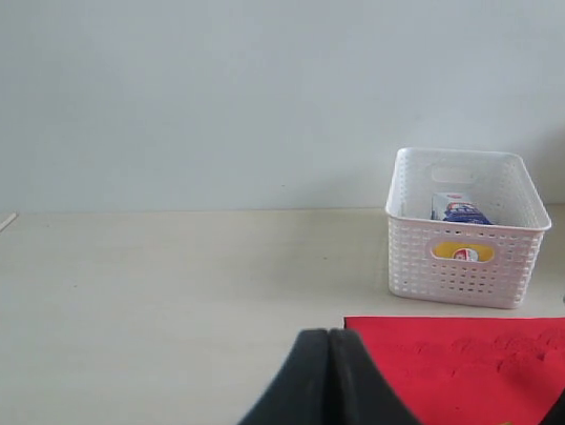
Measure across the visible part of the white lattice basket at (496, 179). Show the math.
True size ≈ 13.6 cm
Edges: (389, 218), (543, 234)
Apparent size = √((543 − 389)² + (234 − 218)²) = 155 px
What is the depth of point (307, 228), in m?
0.66
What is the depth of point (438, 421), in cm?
36.9
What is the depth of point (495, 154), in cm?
64.9
